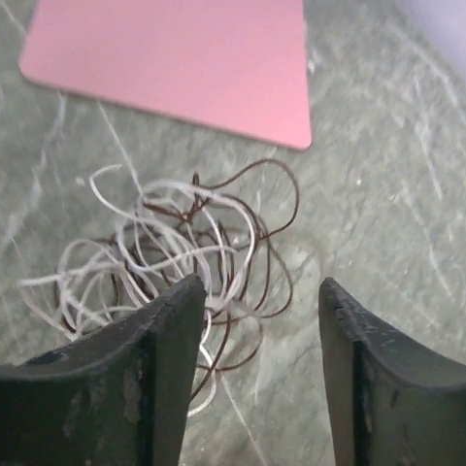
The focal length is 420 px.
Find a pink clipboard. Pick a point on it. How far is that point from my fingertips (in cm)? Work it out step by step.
Where the fingertips would meet: pixel (260, 284), depth ≈ 14.9 cm
Pink clipboard: pixel (194, 60), depth ≈ 33.7 cm
Forward = object depth - fingertip depth = 33.7 - 14.9 = 18.8 cm
Right of the fingertips ≈ -6.1 cm
Down from the fingertips ≈ -15.9 cm
Straight-line distance = √(forward² + right² + down²) = √(18.8² + (-6.1)² + (-15.9)²) = 25.4 cm
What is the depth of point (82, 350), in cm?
8.1
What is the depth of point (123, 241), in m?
0.263
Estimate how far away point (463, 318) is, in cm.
36.5
